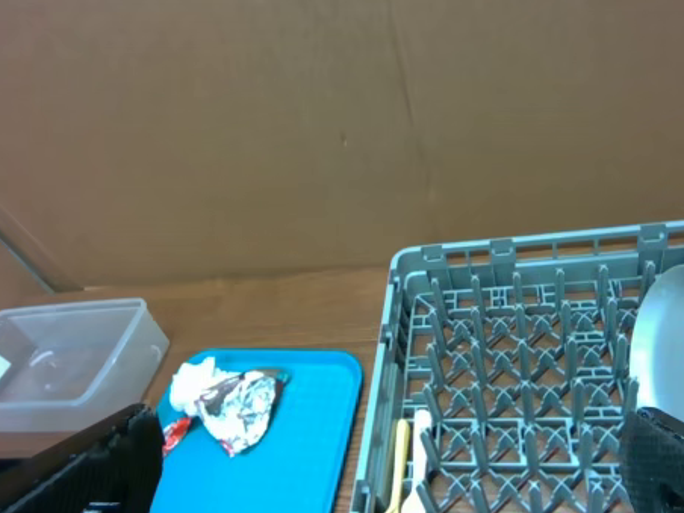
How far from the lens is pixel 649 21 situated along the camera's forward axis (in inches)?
19.48

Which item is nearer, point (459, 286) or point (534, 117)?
point (534, 117)

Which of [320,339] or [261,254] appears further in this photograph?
[261,254]

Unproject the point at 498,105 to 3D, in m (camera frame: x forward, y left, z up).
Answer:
(0.600, -0.198, 0.191)

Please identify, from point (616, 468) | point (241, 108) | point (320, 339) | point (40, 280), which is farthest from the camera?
point (40, 280)

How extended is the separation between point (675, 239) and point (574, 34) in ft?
0.952

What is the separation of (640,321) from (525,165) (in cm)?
25.5

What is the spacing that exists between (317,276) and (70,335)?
437 millimetres

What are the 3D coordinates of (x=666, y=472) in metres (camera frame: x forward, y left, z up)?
(0.076, -0.054, -0.036)

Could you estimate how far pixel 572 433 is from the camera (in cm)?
51.4

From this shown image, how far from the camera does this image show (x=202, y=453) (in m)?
0.671

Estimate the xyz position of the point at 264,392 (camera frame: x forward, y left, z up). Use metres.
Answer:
(0.674, 0.102, -0.183)

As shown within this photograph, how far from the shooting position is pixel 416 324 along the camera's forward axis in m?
0.679

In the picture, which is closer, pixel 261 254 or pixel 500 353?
pixel 500 353

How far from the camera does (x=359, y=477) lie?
47.6cm

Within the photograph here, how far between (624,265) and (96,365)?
84.3 cm

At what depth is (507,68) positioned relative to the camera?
1.858 feet

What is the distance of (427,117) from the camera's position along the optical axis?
0.634m

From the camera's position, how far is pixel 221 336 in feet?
2.725

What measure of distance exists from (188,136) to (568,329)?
0.594 m

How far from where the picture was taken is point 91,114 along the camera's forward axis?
75.5 cm

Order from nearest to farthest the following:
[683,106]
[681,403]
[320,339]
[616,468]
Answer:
1. [681,403]
2. [616,468]
3. [683,106]
4. [320,339]

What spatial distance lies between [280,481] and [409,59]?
1.755 ft
